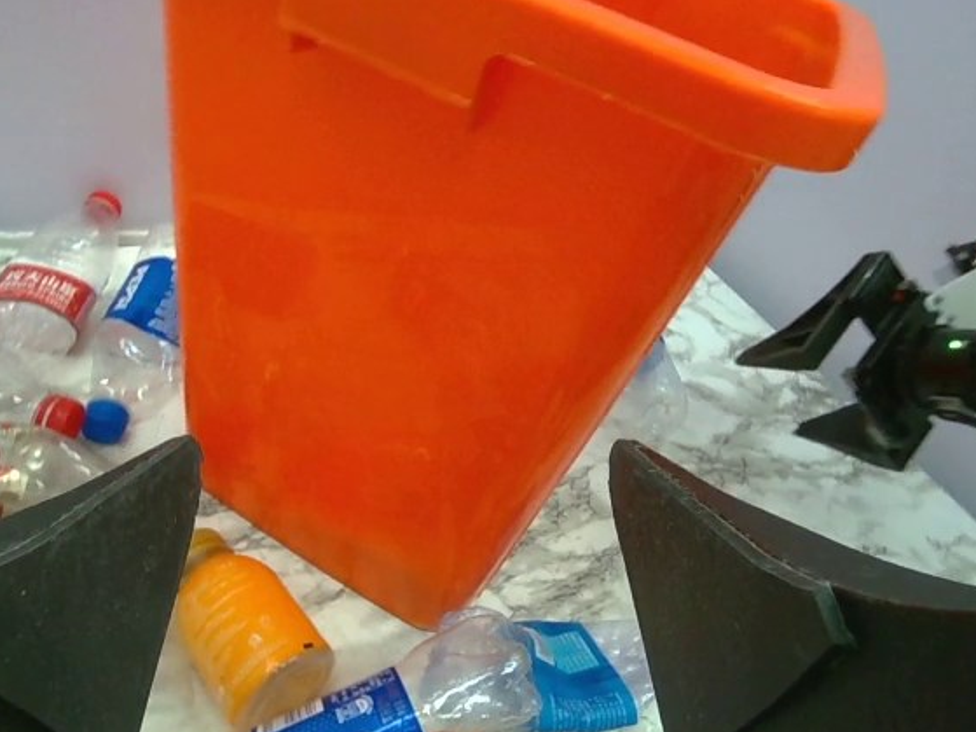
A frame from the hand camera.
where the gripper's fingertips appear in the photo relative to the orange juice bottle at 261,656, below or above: Above
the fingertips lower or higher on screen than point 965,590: Higher
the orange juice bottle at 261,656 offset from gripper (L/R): Left: 3.3 inches
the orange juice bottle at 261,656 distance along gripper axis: 1.2 inches
